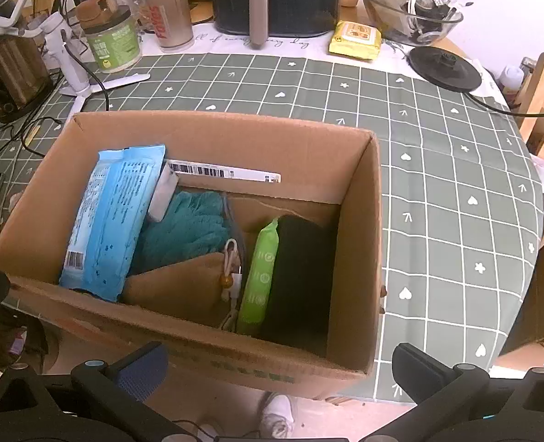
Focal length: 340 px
**Which sits further from the lens, the spot at pixel (x=345, y=313) or the spot at pixel (x=341, y=416)?**
the spot at pixel (x=341, y=416)

**At what distance from the camera does the spot at pixel (x=401, y=333) appear? Round it. Don't use digits.**
twelve inches

**Find the distance between the spot at pixel (x=443, y=327) and the camera. Round it. Don't use digits.**
twelve inches

**quick q: the spot at pixel (x=352, y=240) under 20 inches from the cam? (yes/no)**
yes

**Compute the depth of the spot at pixel (x=466, y=210) in camera coordinates. Round it. Don't use digits.**
fifteen inches

**Give me the range from the camera to the spot at pixel (x=157, y=170). Round it. Don't use digits.**
ten inches

